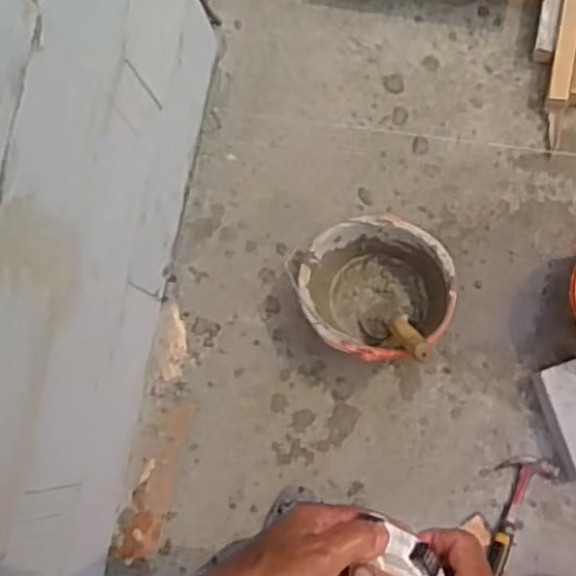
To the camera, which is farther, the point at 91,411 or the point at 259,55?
the point at 259,55

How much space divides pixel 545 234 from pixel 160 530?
2.980 feet

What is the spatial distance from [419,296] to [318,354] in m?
0.219

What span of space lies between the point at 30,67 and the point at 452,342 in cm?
85.1

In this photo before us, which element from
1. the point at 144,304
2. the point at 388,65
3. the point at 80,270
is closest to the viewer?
the point at 80,270

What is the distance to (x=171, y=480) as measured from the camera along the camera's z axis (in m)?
1.427

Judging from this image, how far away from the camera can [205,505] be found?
1.406 meters

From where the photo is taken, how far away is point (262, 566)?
0.450 meters

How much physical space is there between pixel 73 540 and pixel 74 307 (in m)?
0.389

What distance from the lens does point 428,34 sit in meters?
1.522

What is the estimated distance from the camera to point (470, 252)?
140.9 cm

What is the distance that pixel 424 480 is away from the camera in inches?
53.40

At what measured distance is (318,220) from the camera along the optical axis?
1.475m

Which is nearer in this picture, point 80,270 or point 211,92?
point 80,270

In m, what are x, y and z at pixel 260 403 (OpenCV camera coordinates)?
(-0.051, 0.219, 1.435)

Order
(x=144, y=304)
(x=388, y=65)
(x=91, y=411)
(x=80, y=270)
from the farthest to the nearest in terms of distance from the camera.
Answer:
(x=388, y=65) → (x=144, y=304) → (x=91, y=411) → (x=80, y=270)

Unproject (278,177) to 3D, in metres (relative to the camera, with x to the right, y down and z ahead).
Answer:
(-0.017, -0.213, 1.500)

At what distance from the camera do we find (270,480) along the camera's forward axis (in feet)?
4.589

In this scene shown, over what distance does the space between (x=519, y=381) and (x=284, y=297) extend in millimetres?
467

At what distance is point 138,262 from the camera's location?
51.32 inches

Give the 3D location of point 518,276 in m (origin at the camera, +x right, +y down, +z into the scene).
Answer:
(0.430, -0.022, 1.387)

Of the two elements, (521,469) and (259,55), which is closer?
(521,469)

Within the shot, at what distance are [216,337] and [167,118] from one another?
410 mm
